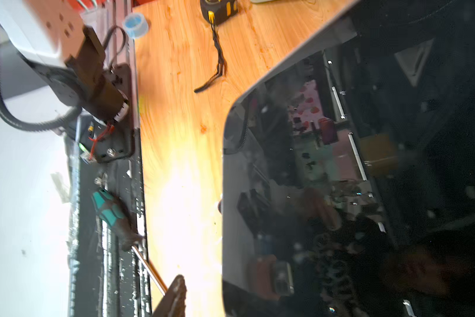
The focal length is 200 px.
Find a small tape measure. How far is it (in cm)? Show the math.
Location: (221, 12)
Opposite edges: (201, 12), (237, 12)
Size in the image = 237 - 201 = 36 px
True size ≈ 7.3 cm
Distance from the camera = focal length * true size / size in the image = 200 * 7.3 / 36 = 40.6 cm
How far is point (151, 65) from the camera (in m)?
0.411
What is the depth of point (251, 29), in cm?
39.3
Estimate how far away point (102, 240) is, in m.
0.316
